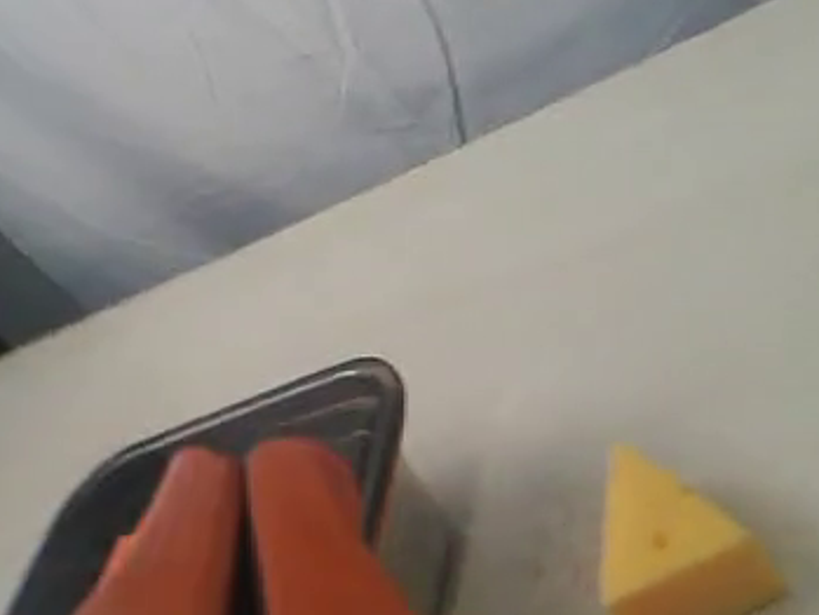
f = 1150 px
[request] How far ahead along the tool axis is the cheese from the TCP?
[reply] 20.3 cm
